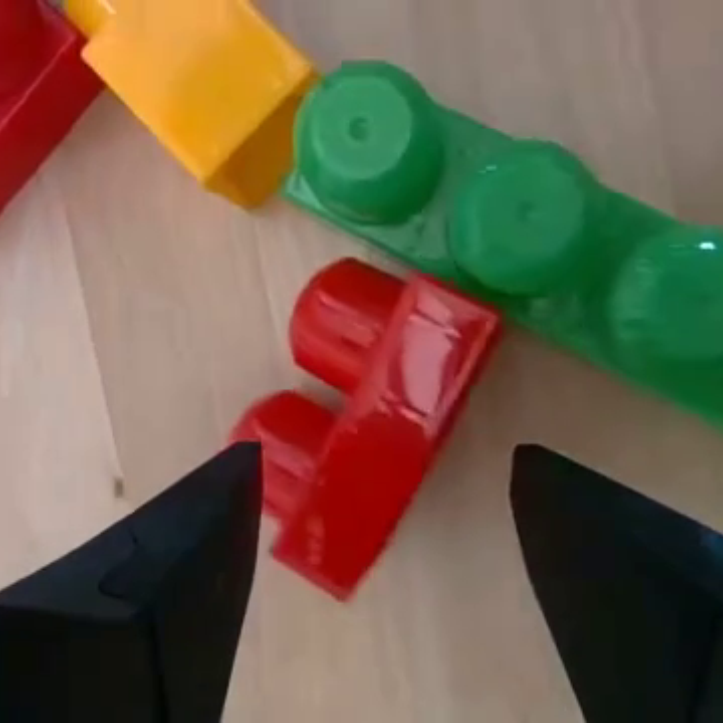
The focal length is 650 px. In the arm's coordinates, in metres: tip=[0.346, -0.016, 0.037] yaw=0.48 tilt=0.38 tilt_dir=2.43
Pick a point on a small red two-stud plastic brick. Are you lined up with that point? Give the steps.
Small red two-stud plastic brick: at (394, 340)
Going straight down, the gripper lands at: (394, 472)
Gap right in the picture ≈ 0.000 m
Gap up in the picture ≈ 0.024 m
Picture right, in the arm's axes = (cos(yaw), sin(yaw)) = (cos(0.48), sin(0.48)) = (0.887, 0.462)
Picture up, in the arm's axes = (-sin(yaw), cos(yaw)) = (-0.462, 0.887)
Move = gap right × picture right + gap up × picture up = 0.000 × (0.887, 0.462) + 0.024 × (-0.462, 0.887) = (-0.011, 0.021) m
Goal = tip + move = (0.346, -0.016) + (-0.011, 0.021) = (0.335, 0.005) m
Distance to move = √((-0.011)² + 0.021²) = 0.024 m
Lined up (within 0.02 m)? 0.024 ≥ 0.02, so no
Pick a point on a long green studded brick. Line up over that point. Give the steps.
Long green studded brick: at (639, 288)
Going straight down, the gripper lands at: (394, 472)
Gap right in the picture ≈ 0.041 m
Gap up in the picture ≈ 0.032 m
Picture right, in the arm's axes = (cos(yaw), sin(yaw)) = (cos(0.48), sin(0.48)) = (0.887, 0.462)
Picture up, in the arm's axes = (-sin(yaw), cos(yaw)) = (-0.462, 0.887)
Move = gap right × picture right + gap up × picture up = 0.041 × (0.887, 0.462) + 0.032 × (-0.462, 0.887) = (0.022, 0.047) m
Goal = tip + move = (0.346, -0.016) + (0.022, 0.047) = (0.368, 0.031) m
Distance to move = √(0.022² + 0.047²) = 0.052 m
Lined up before moving (within 0.02 m)? 0.052 ≥ 0.02, so no
